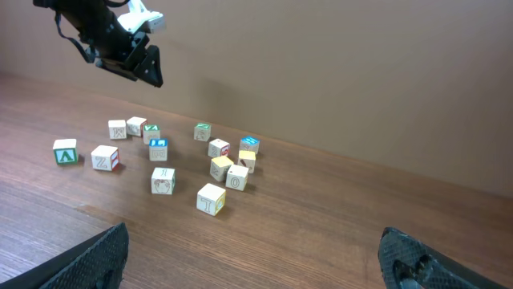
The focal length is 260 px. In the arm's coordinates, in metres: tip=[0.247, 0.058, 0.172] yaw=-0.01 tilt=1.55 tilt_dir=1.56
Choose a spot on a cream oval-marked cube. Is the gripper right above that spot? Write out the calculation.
Cream oval-marked cube: at (211, 199)
Spot straight below the gripper: below the image
Gap right in the image: about -0.037 m
Gap up in the image: about 0.218 m
Image right, in the arm's axes = (cos(yaw), sin(yaw)) = (cos(-0.01), sin(-0.01)) = (1.000, -0.010)
Image up, in the arm's axes = (-sin(yaw), cos(yaw)) = (0.010, 1.000)
Move = gap right * image right + gap up * image up = -0.037 * (1.000, -0.010) + 0.218 * (0.010, 1.000) = (-0.035, 0.218) m
Goal = tip + move = (0.247, 0.058) + (-0.035, 0.218) = (0.212, 0.276) m
Length of the move = sqrt((-0.035)^2 + 0.218^2) = 0.221 m
Lined up (within 0.02 m)? 0.221 >= 0.02, so no
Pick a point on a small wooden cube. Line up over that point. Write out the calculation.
Small wooden cube: at (65, 145)
Spot straight below the gripper: below the image
Gap right in the image: about -0.289 m
Gap up in the image: about 0.303 m
Image right, in the arm's axes = (cos(yaw), sin(yaw)) = (cos(-0.01), sin(-0.01)) = (1.000, -0.010)
Image up, in the arm's axes = (-sin(yaw), cos(yaw)) = (0.010, 1.000)
Move = gap right * image right + gap up * image up = -0.289 * (1.000, -0.010) + 0.303 * (0.010, 1.000) = (-0.286, 0.306) m
Goal = tip + move = (0.247, 0.058) + (-0.286, 0.306) = (-0.039, 0.364) m
Length of the move = sqrt((-0.286)^2 + 0.306^2) = 0.419 m
Lined up before the move (within 0.02 m)? 0.419 >= 0.02, so no
